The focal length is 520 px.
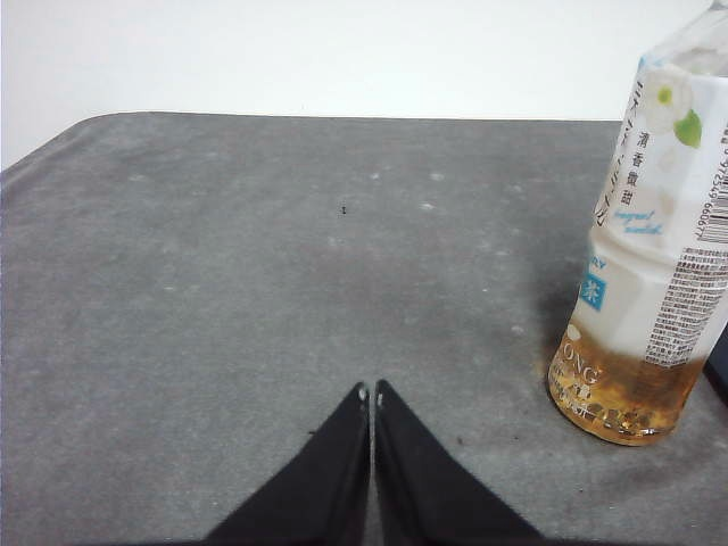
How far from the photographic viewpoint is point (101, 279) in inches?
14.14

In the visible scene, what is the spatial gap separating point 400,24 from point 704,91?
49.4 cm

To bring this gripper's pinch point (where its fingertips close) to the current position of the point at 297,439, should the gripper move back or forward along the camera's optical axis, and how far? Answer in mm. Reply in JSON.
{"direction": "forward", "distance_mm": 128}

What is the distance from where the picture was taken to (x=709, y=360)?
0.30 meters

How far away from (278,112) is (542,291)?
1.462 feet

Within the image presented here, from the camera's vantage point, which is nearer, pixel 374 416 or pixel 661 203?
pixel 374 416

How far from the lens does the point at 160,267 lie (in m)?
0.37

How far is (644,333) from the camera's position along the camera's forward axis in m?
0.22

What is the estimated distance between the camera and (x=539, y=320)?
33.2 centimetres

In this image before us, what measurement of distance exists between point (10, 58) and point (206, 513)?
65.6 centimetres

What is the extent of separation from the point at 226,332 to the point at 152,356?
0.140ft

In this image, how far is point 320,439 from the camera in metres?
0.09

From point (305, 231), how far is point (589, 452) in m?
0.26

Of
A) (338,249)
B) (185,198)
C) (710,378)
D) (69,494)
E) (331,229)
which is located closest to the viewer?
(69,494)

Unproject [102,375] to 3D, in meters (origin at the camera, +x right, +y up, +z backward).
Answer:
(-0.147, -0.056, -0.284)

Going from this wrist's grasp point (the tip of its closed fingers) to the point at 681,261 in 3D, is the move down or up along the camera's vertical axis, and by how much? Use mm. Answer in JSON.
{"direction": "up", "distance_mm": 35}

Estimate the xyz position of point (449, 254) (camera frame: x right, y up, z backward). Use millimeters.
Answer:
(59, 15, -397)

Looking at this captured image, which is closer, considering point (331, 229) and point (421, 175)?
point (331, 229)

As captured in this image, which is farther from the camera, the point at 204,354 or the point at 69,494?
the point at 204,354

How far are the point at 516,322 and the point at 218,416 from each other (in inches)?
7.36

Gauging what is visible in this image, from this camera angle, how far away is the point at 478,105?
66.0 cm

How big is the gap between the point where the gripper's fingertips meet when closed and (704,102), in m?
0.15

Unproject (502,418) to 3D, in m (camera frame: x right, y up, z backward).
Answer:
(0.066, -0.074, -0.265)

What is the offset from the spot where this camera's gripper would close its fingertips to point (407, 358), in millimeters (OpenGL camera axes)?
(19, -20, -176)

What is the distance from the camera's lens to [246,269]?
37.3 cm

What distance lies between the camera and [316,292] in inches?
13.81

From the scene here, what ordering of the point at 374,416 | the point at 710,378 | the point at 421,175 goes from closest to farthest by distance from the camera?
the point at 374,416
the point at 710,378
the point at 421,175
